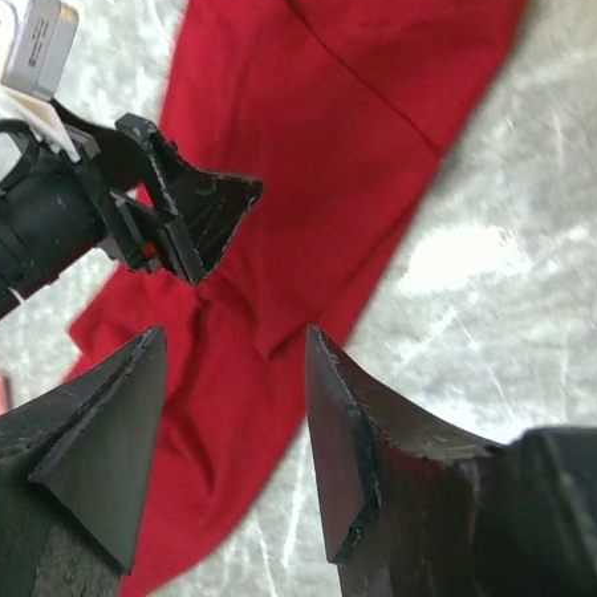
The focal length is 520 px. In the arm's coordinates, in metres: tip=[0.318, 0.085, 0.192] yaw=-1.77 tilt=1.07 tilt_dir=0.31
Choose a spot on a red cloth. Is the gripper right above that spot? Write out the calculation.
Red cloth: pixel (328, 78)
Where the gripper would land: (471, 309)
Error right in the image ≈ -0.089 m
Error up in the image ≈ 0.148 m
Image right, in the arm's axes = (cos(yaw), sin(yaw)) = (cos(-1.77), sin(-1.77)) = (-0.198, -0.980)
Image up, in the arm's axes = (-sin(yaw), cos(yaw)) = (0.980, -0.198)
Move = error right × image right + error up × image up = -0.089 × (-0.198, -0.980) + 0.148 × (0.980, -0.198) = (0.163, 0.058) m
Goal = tip + move = (0.318, 0.085) + (0.163, 0.058) = (0.481, 0.143) m
Length of the move = √(0.163² + 0.058²) = 0.173 m
Lined up (within 0.02 m)? 0.173 ≥ 0.02, so no
